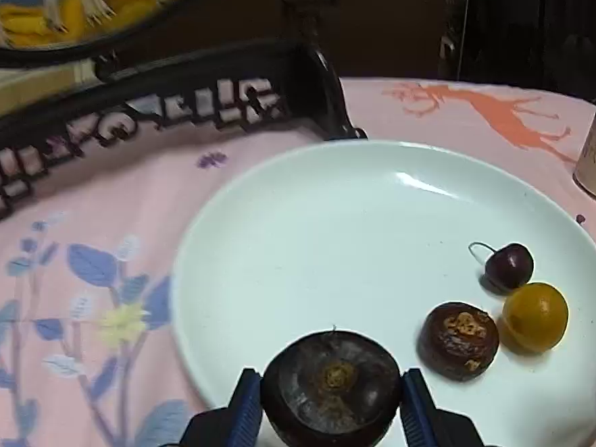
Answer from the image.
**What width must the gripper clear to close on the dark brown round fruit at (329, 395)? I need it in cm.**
4.0

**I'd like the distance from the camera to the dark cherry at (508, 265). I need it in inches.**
8.9

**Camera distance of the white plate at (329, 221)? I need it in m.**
0.278

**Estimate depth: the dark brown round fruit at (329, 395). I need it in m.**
0.114

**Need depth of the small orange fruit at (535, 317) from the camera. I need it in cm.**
19.3

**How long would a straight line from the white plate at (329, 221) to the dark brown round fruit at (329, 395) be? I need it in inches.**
7.0

